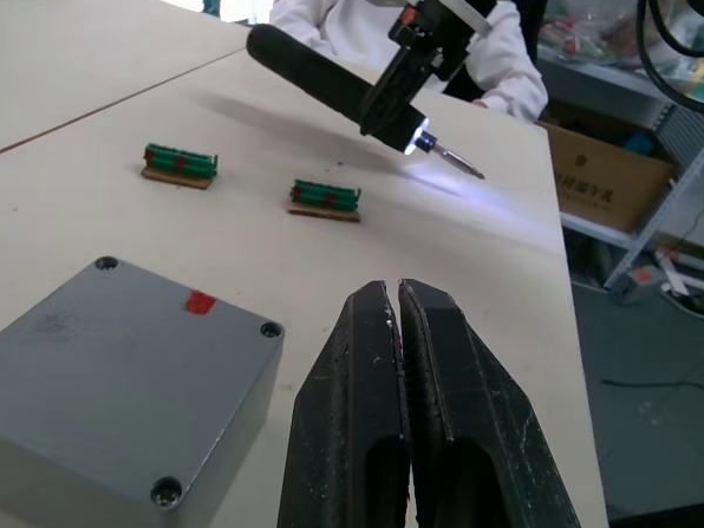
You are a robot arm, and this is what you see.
Input: I want to know how far point column 123, row 385 is from the lid seen at column 103, row 371.
Output: 0.3 inches
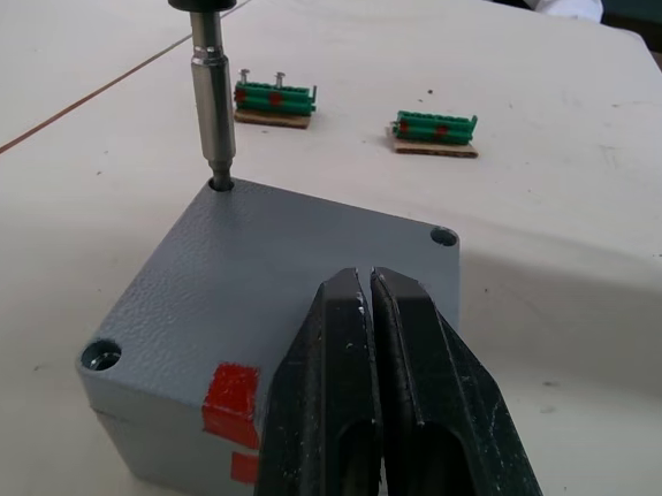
Input: I want to know how far point column 372, row 379 is from point column 377, row 13.
Output: 17.9 inches
